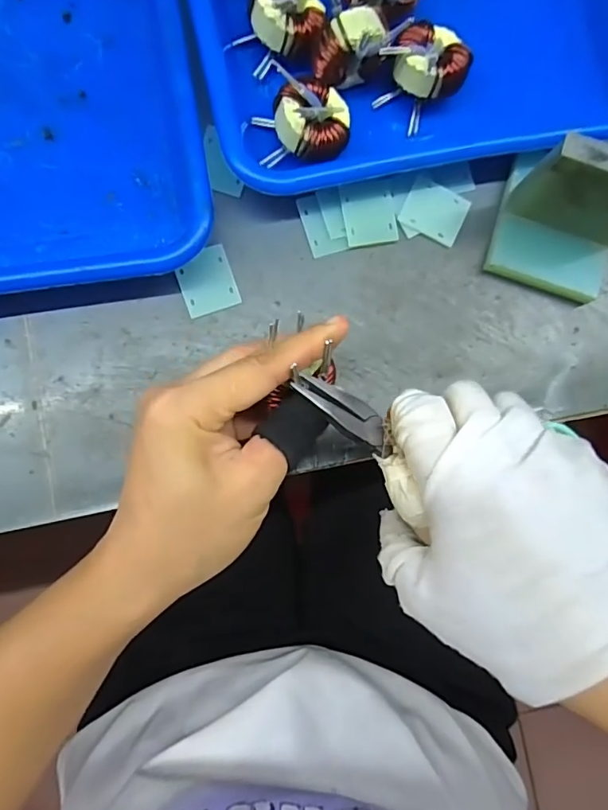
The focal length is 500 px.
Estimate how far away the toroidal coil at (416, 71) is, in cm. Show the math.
Edge pixels: (450, 29), (373, 109)
Actual span ≈ 6.1 cm
Apparent span = √((450 - 373)² + (109 - 29)²) = 111 px
Depth = focal length × actual span / apparent span = 500 × 6.1 / 111 = 27.5 cm
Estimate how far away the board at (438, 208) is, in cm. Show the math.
Edge pixels: (404, 200), (462, 226)
Actual span ≈ 3.6 cm
Apparent span = √((462 - 404)² + (226 - 200)²) = 64 px
Depth = focal length × actual span / apparent span = 500 × 3.6 / 64 = 28.1 cm
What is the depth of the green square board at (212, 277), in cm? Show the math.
Edge pixels: (203, 249), (224, 309)
Actual span ≈ 3.5 cm
Apparent span = √((224 - 203)² + (309 - 249)²) = 64 px
Depth = focal length × actual span / apparent span = 500 × 3.5 / 64 = 27.3 cm
